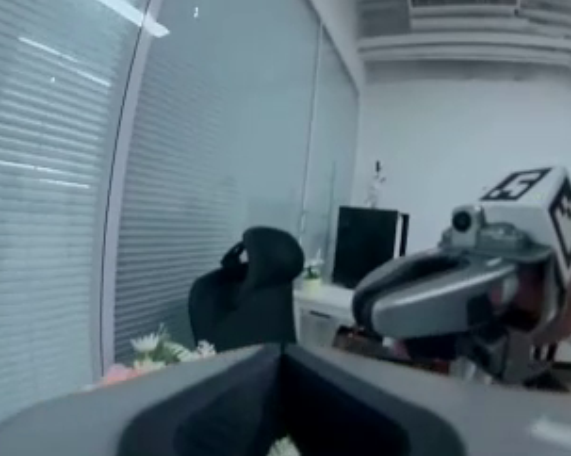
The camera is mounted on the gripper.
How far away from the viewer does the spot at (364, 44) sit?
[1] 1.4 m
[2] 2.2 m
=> [2]
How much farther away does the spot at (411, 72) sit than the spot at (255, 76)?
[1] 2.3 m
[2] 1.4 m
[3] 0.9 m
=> [2]
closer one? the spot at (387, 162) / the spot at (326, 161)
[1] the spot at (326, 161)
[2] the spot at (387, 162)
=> [1]
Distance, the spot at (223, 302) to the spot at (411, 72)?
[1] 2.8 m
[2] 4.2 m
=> [1]
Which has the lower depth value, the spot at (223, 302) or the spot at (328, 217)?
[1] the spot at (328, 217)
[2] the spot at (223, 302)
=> [2]
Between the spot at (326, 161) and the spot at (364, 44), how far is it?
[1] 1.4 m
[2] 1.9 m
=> [1]
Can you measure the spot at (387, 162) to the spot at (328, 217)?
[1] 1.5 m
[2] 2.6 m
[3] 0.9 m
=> [3]
